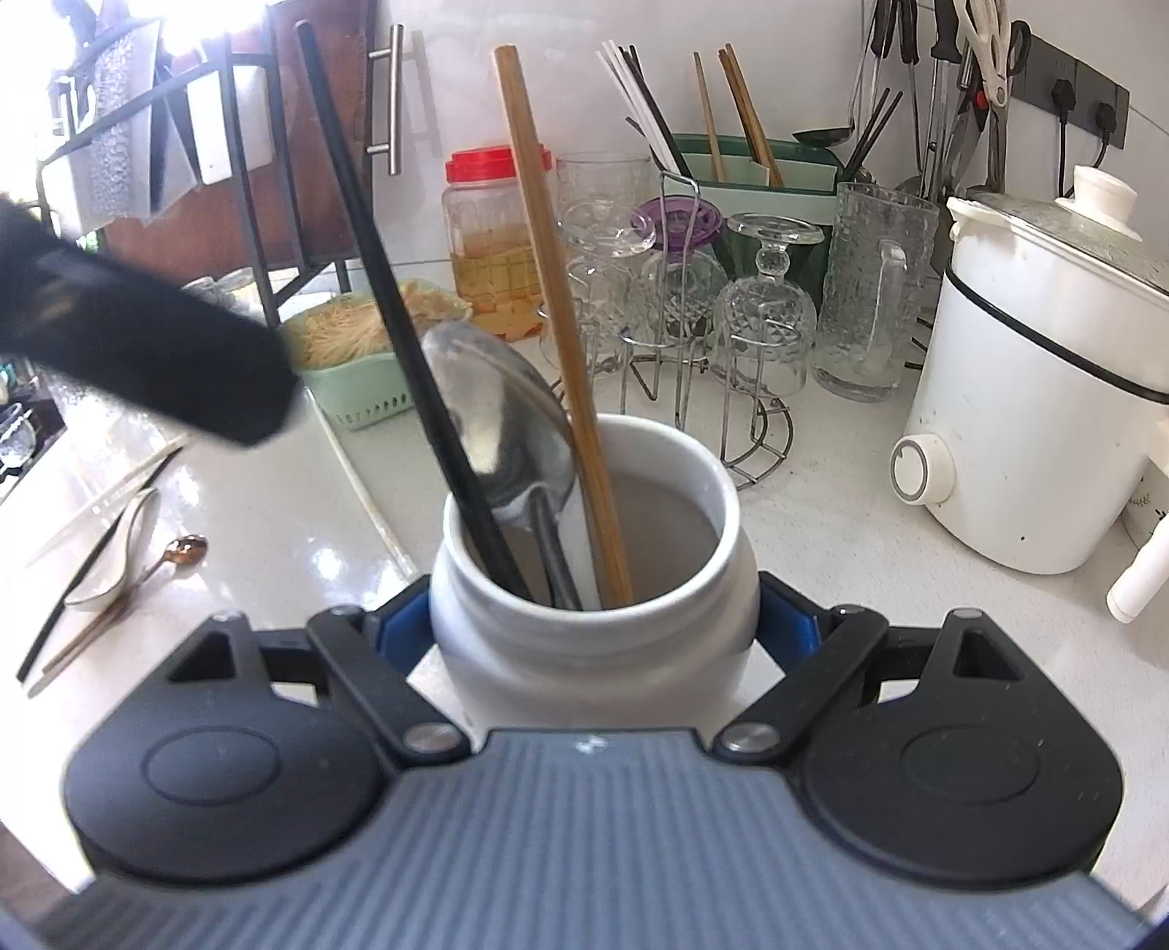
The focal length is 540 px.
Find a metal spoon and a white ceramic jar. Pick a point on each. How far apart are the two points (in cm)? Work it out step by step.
Metal spoon: pixel (513, 430), depth ≈ 10.8 cm
White ceramic jar: pixel (659, 661), depth ≈ 9.2 cm
Offset across the image ≈ 5.1 cm
Depth offset = 10.8 - 9.2 = 1.6 cm
Total distance = sqrt(offset across the image^2 + depth offset^2) = sqrt(5.1^2 + 1.6^2) = 5.3 cm
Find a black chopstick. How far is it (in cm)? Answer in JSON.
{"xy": [481, 525], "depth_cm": 10.1}
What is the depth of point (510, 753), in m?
0.05
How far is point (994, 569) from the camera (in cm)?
23.8
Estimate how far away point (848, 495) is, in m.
0.29
